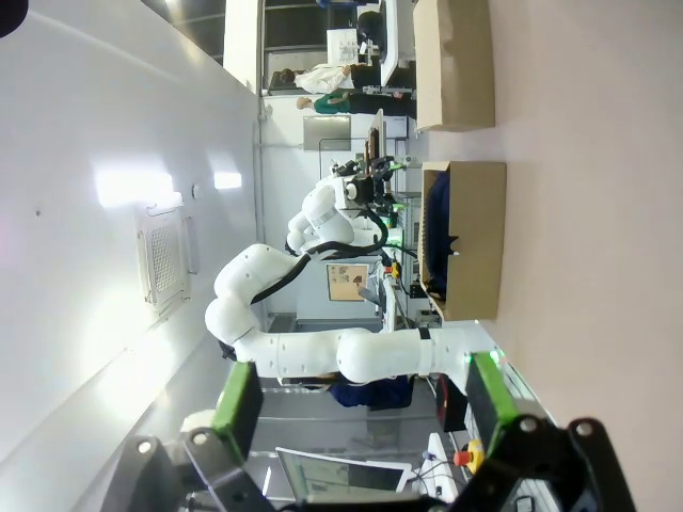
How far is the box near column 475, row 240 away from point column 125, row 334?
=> Close to 2.51 m.
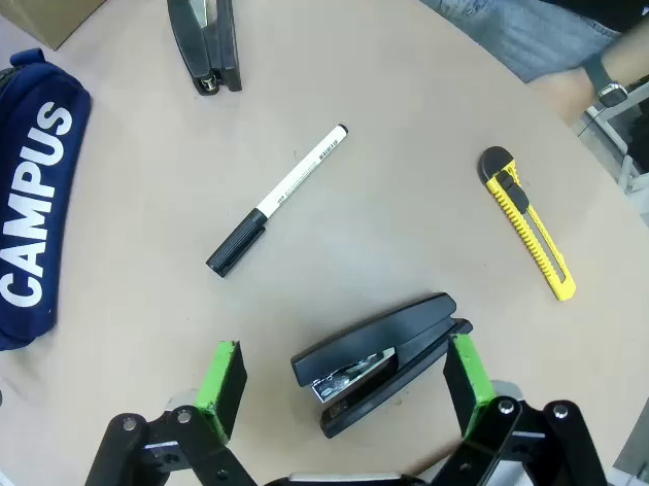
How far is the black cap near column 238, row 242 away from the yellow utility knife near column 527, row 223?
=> Close to 0.23 m.
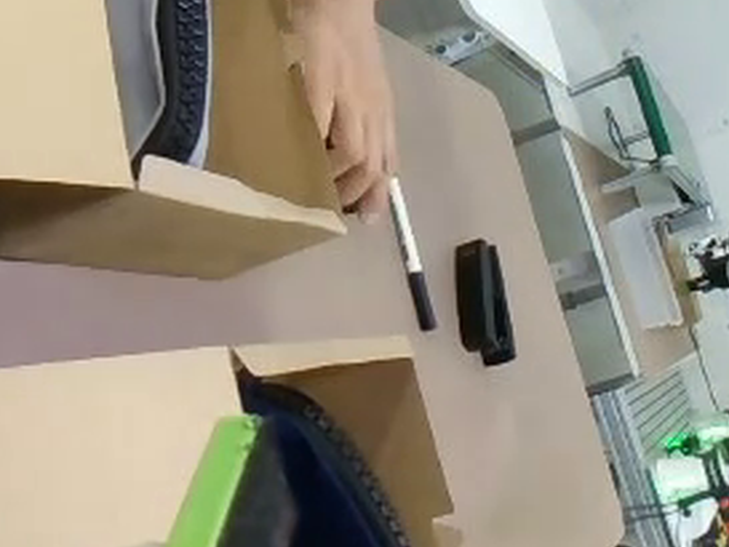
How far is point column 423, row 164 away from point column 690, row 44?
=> Close to 2.69 m.
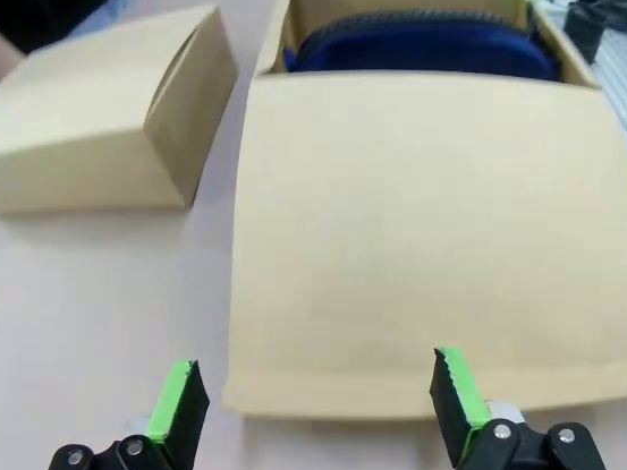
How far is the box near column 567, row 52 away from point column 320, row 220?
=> Close to 0.23 m.
